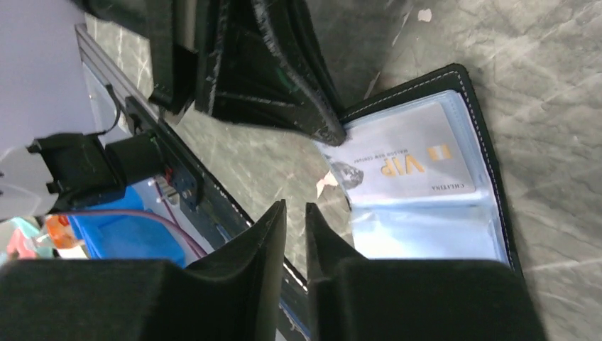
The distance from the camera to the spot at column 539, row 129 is 13.7 cm.
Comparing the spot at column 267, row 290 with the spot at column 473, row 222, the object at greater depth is the spot at column 473, row 222.
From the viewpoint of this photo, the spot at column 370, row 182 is 20.1 cm away.
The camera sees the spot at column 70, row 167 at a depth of 34.0 cm.
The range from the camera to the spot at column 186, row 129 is 38.4 cm.
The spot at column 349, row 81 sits 19.6 cm from the camera.
